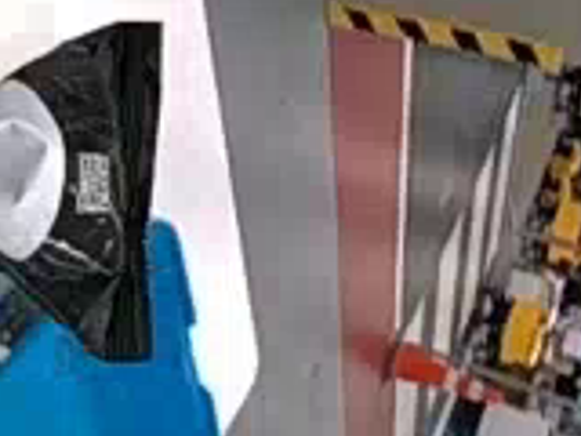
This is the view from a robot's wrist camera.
- closer: pixel (295,52) or pixel (492,183): Pixel (295,52).
- closer: pixel (448,121) or pixel (495,299): Pixel (448,121).
- closer: pixel (114,379) or pixel (361,19): Pixel (114,379).
- lens-to-pixel (299,59) distance: 270 centimetres.
